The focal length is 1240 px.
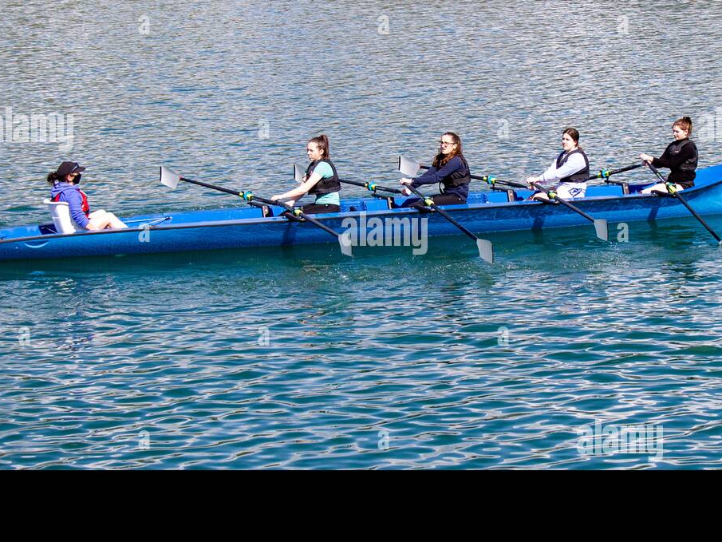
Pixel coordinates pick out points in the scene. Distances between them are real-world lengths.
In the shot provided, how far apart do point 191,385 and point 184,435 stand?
1.51 meters

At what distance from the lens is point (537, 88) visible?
34.1 m

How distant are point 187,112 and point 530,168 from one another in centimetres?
1071

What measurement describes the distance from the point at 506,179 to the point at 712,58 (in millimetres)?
15425

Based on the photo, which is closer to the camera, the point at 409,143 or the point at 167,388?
the point at 167,388

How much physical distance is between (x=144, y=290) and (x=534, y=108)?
16.4 meters

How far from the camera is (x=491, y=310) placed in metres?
16.3

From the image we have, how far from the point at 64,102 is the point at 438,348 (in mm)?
21616

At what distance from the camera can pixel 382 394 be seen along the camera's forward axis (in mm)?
13318

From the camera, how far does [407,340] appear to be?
15.2m

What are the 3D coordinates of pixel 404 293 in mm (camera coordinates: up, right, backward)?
(-313, 605, -17320)

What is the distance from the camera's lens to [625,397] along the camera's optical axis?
1296 centimetres

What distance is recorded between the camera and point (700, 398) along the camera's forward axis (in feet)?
42.2

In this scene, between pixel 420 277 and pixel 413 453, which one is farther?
pixel 420 277

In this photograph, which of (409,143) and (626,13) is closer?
(409,143)

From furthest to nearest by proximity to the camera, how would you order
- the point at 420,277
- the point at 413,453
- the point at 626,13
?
the point at 626,13, the point at 420,277, the point at 413,453

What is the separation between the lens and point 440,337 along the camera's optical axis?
1523cm

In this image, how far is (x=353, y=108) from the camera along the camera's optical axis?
106 ft

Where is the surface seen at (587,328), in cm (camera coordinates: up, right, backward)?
(-71, 282, -1530)

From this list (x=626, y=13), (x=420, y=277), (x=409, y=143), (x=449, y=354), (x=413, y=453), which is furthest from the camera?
(x=626, y=13)

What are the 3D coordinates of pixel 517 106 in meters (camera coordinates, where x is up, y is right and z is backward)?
(4.24, 4.04, -31.82)

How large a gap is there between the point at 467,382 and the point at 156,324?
4.58m

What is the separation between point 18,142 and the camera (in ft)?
97.6
